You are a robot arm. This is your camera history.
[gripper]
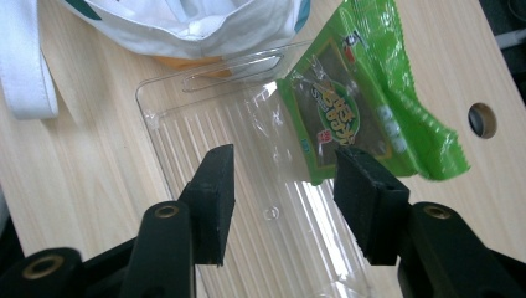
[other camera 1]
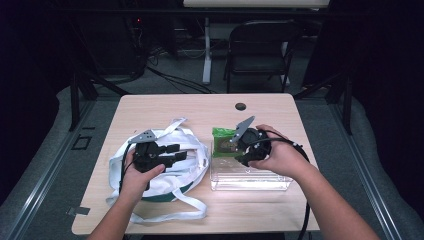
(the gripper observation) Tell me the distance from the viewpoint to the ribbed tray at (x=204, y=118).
about 26.6 cm

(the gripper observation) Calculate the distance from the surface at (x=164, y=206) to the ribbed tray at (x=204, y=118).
about 20.3 cm

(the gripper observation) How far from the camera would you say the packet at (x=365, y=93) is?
about 16.2 cm

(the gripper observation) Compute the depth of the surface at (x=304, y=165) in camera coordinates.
about 28.4 cm

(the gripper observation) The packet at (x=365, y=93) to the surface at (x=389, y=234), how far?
about 10.8 cm

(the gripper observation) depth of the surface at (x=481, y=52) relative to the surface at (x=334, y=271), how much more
about 9.5 cm

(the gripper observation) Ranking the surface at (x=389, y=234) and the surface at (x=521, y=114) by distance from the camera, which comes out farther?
the surface at (x=521, y=114)

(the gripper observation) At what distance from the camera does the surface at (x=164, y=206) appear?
about 7.1 cm

